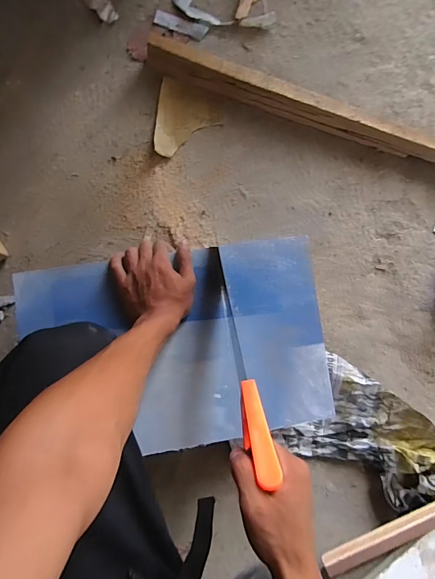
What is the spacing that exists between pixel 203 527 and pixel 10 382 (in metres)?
0.30

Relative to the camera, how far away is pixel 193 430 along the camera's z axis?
20.23 inches

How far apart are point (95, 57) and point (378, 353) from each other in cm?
70.8

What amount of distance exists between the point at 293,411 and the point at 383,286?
0.28 m

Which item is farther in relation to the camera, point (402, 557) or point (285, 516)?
point (402, 557)

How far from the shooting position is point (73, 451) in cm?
24.4

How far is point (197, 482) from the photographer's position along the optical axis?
0.62 meters

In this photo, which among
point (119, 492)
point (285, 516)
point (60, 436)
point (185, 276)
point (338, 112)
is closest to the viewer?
point (60, 436)

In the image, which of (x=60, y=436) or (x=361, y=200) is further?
(x=361, y=200)

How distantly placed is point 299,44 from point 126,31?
30.7 cm

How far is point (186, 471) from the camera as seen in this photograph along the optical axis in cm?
62.3

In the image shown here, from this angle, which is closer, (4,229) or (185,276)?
(185,276)

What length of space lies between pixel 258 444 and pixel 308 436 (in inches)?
12.97

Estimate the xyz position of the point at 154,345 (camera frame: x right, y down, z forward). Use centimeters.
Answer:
(-7.0, 6.2, 40.8)

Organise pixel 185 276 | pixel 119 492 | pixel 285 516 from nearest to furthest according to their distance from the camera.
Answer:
pixel 285 516 → pixel 119 492 → pixel 185 276

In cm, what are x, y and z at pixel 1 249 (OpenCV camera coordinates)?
(-33.3, -6.4, 55.2)

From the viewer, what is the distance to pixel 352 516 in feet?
2.10

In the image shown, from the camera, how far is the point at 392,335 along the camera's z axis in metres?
0.63

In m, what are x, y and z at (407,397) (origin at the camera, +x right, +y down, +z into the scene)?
(0.340, 0.190, 0.641)

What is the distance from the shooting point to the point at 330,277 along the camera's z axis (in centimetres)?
62.2

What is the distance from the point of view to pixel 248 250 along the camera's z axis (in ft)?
1.71

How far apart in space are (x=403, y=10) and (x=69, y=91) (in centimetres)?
62.1

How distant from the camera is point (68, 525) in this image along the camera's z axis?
0.21 metres
